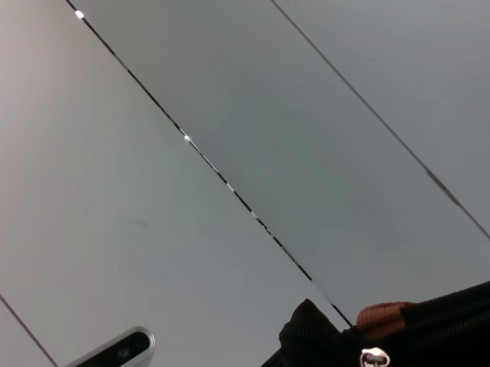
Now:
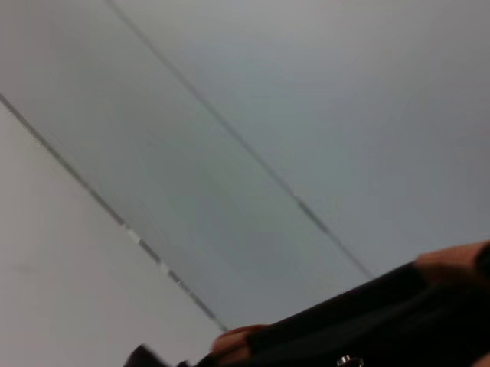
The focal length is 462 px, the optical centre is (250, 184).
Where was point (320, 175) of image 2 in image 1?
[458, 144]
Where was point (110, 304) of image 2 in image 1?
[218, 265]
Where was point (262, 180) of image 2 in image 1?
[387, 147]
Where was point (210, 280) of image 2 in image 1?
[317, 251]
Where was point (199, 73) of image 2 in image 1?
[327, 31]
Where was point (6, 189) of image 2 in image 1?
[127, 150]
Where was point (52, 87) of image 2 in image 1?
[172, 51]
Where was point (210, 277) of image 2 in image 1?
[316, 247]
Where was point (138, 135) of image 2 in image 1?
[255, 99]
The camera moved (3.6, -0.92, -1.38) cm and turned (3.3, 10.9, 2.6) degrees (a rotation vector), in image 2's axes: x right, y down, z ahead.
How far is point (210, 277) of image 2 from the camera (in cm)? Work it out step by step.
In image 1: (316, 247)
Lens distortion: small
Without the rotation = (316, 247) rotated by (-3.3, -10.9, -2.6) degrees = (231, 273)
Disparity in x = 231 - 210 = 21 px
Pixels from centre = 231 - 250 = -19 px
Depth = (focal length * move right - pixels from centre * move ahead) / disparity = (462 * 3.6 - (-19) * (-1.38)) / 21 = (1663.2 - 26.22) / 21 = 1636.98 / 21 = 78.0 cm
